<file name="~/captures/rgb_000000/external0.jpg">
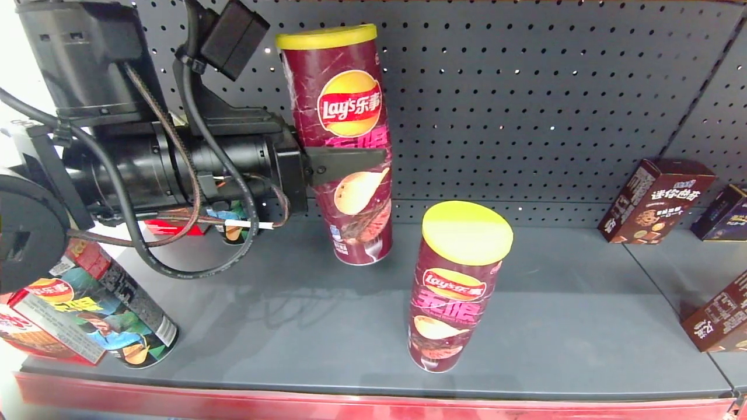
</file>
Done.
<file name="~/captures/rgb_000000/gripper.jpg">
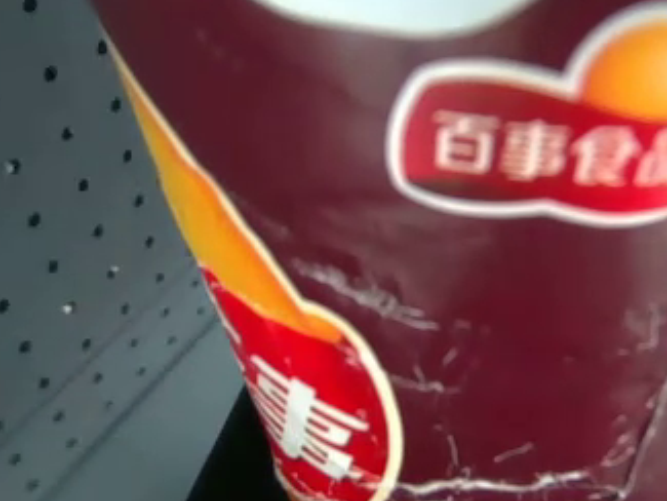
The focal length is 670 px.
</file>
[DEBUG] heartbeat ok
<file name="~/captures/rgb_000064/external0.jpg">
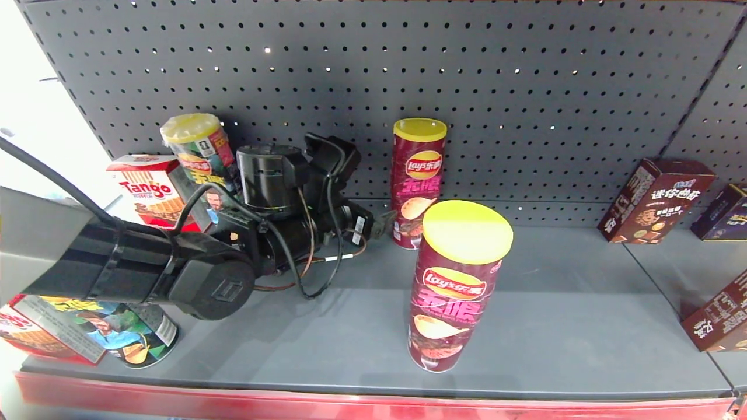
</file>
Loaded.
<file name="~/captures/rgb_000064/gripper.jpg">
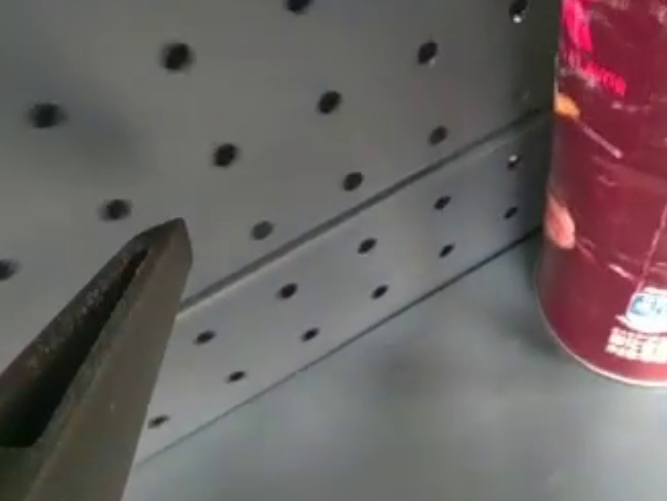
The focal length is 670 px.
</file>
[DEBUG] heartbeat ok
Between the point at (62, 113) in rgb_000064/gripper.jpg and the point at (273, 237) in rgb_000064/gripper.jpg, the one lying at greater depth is the point at (273, 237) in rgb_000064/gripper.jpg.
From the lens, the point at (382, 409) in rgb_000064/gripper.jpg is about 20 centimeters away.
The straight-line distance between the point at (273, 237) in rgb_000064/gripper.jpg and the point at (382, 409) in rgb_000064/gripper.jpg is 6 centimeters.
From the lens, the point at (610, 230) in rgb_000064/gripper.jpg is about 16 centimeters away.
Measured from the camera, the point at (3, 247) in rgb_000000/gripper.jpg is 25 centimeters away.
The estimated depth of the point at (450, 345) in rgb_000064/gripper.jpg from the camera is 21 centimeters.
